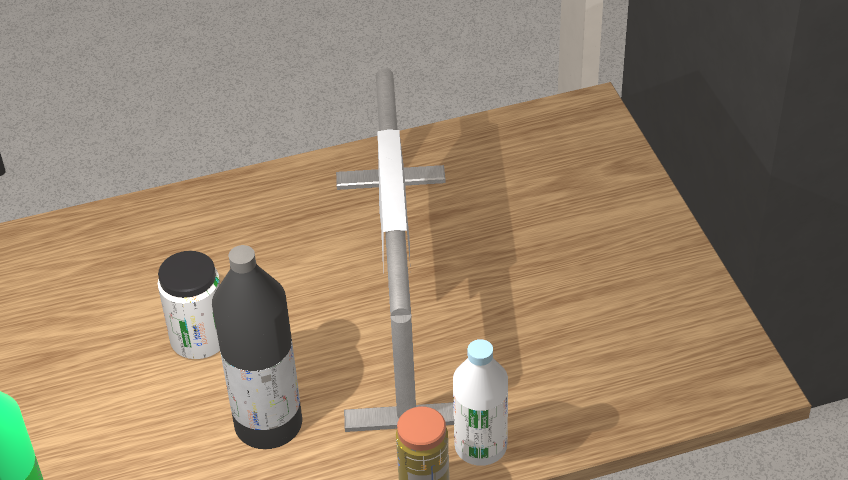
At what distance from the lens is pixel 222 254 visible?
2.281 metres

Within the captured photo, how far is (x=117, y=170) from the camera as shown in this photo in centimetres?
371.9

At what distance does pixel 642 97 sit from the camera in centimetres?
314.9

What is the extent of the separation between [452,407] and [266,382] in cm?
25.8

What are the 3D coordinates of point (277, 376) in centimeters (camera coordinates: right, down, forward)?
(-17.8, 16.5, 194.9)

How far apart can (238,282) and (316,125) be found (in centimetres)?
197.9

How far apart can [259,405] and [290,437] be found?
8.8cm

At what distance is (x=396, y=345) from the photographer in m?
1.945

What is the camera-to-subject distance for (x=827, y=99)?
255.9 cm

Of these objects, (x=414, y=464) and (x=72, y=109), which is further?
(x=72, y=109)

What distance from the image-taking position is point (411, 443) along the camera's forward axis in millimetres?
1884

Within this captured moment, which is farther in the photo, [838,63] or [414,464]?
[838,63]

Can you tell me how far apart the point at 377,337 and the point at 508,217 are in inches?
11.41

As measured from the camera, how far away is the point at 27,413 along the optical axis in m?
2.090

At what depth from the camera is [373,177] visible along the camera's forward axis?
2.365m

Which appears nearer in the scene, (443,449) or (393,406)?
(443,449)

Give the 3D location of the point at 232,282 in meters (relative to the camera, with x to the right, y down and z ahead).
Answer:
(-0.221, 0.049, 1.860)
